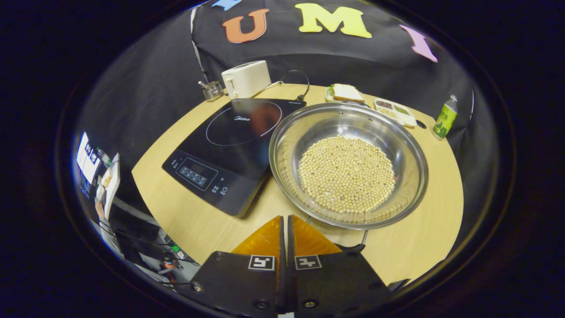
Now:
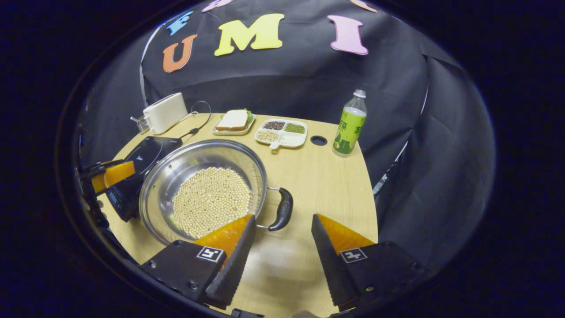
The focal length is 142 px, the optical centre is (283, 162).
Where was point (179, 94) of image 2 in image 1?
[263, 62]
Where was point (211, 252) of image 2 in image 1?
on the gripper
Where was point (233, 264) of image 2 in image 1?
on the gripper
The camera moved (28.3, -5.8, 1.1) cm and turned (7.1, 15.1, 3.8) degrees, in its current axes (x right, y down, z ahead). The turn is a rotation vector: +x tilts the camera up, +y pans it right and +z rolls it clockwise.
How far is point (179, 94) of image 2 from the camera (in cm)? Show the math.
In image 1: (263, 62)
Lens distortion: too large to triangulate
Estimated depth ~ 50.4 cm
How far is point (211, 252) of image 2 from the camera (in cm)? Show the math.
In image 1: it moves with the camera, so can't triangulate
Estimated depth ~ 6.3 cm
